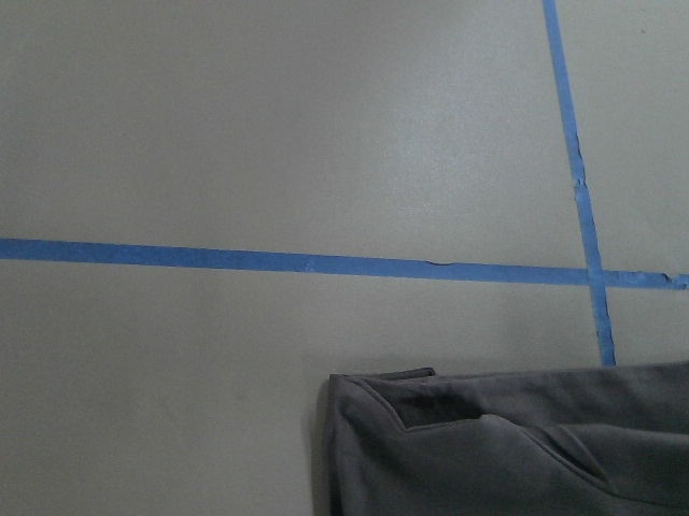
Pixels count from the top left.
How far off is the spot at pixel (326, 266) from whoever took this picture in centimetres? Just the number.
Answer:
26.2
What depth would a depth sensor at the camera report for the spot at pixel (622, 399) in centimetres? Just the number.
Answer:
27.0
Quick one: how much further out is the spot at pixel (640, 163) than the spot at pixel (353, 247) in centimetres? Just the number.
Answer:
5.2
